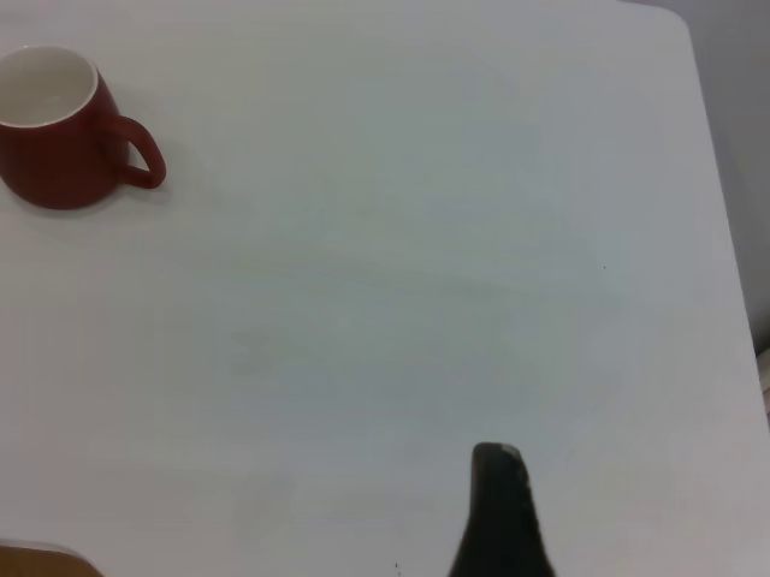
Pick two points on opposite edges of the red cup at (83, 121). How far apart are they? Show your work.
True size ~ 10.6 cm
Opposite edges: (83, 57), (83, 206)
Apparent size = 206 - 57 = 149 px
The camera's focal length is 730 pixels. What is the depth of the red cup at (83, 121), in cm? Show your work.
Distance = focal length * true size / apparent size = 730 * 10.6 / 149 = 51.9 cm
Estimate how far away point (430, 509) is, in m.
0.462
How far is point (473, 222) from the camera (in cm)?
57.9
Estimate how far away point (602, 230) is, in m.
0.585
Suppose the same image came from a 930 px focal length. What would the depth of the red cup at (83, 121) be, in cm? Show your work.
Distance = focal length * true size / apparent size = 930 * 10.6 / 149 = 66.2 cm
